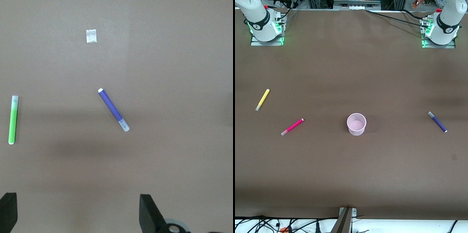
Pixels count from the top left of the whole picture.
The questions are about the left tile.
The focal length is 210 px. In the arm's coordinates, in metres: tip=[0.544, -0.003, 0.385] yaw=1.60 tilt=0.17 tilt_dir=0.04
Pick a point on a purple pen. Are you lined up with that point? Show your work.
Purple pen: at (113, 109)
Spot straight below the gripper: (87, 105)
Error right in the image ≈ 0.066 m
Error up in the image ≈ -0.010 m
Image right, in the arm's axes = (cos(yaw), sin(yaw)) = (cos(1.60), sin(1.60)) = (-0.029, 1.000)
Image up, in the arm's axes = (-sin(yaw), cos(yaw)) = (-1.000, -0.029)
Move = error right × image right + error up × image up = 0.066 × (-0.029, 1.000) + (-0.010) × (-1.000, -0.029) = (0.008, 0.066) m
Target = tip + move = (0.544, -0.003) + (0.008, 0.066) = (0.552, 0.063) m
Length of the move = √(0.008² + 0.066²) = 0.066 m
Lined up (within 0.02 m)? 0.066 ≥ 0.02, so no
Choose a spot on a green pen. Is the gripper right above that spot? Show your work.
Green pen: at (13, 119)
Spot straight below the gripper: (87, 105)
Error right in the image ≈ -0.195 m
Error up in the image ≈ -0.033 m
Image right, in the arm's axes = (cos(yaw), sin(yaw)) = (cos(1.60), sin(1.60)) = (-0.029, 1.000)
Image up, in the arm's axes = (-sin(yaw), cos(yaw)) = (-1.000, -0.029)
Move = error right × image right + error up × image up = -0.195 × (-0.029, 1.000) + (-0.033) × (-1.000, -0.029) = (0.039, -0.194) m
Target = tip + move = (0.544, -0.003) + (0.039, -0.194) = (0.583, -0.197) m
Length of the move = √(0.039² + (-0.194)²) = 0.198 m
Lined up (within 0.02 m)? 0.198 ≥ 0.02, so no
